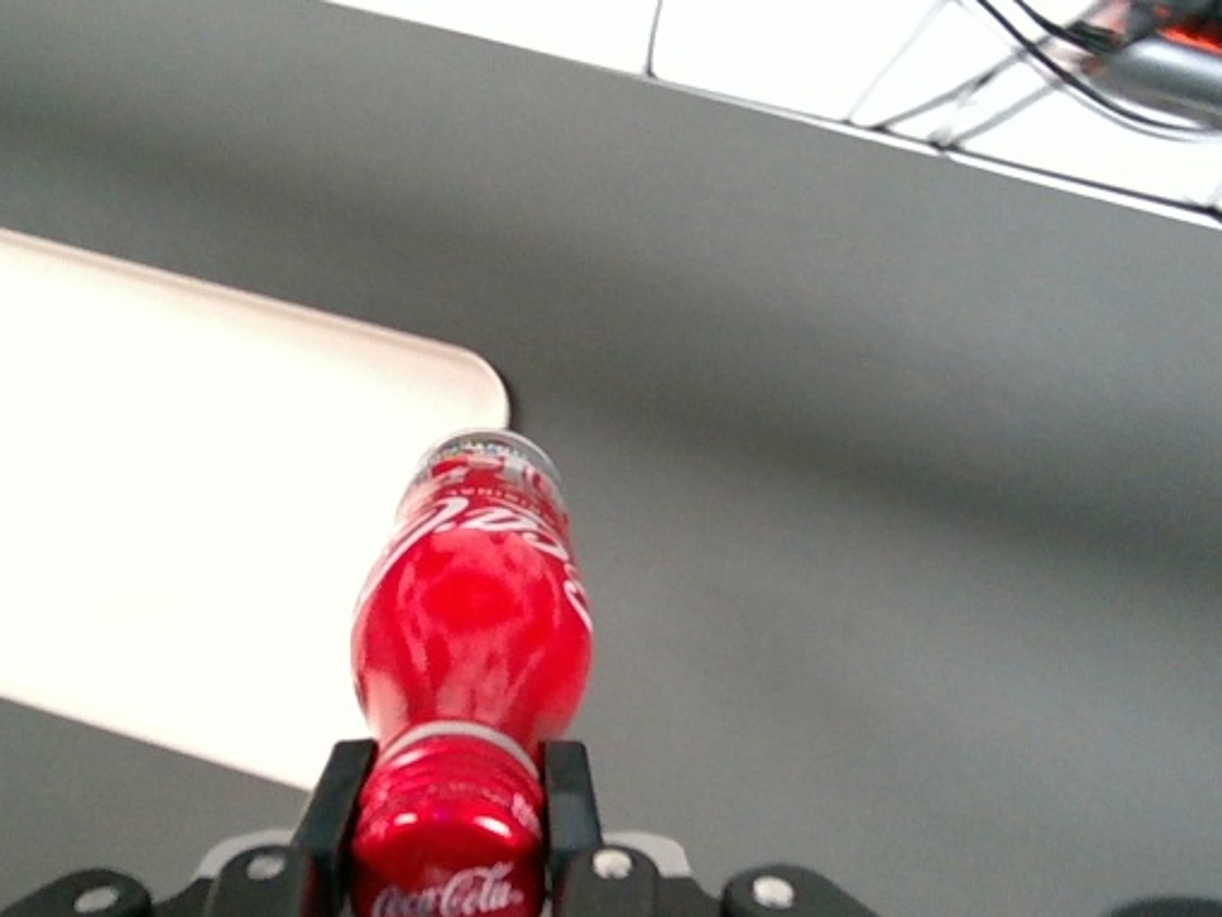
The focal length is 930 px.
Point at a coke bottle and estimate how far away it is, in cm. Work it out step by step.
Pixel: (471, 642)
Edge pixels: (361, 699), (579, 699)
Apparent size = 579 - 361 = 218 px
Actual size ~ 4.0 cm
Distance from the camera = focal length * actual size / apparent size = 930 * 4.0 / 218 = 17.1 cm
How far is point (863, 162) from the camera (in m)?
0.526
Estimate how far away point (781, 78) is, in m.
0.529
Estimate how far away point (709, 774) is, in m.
0.525
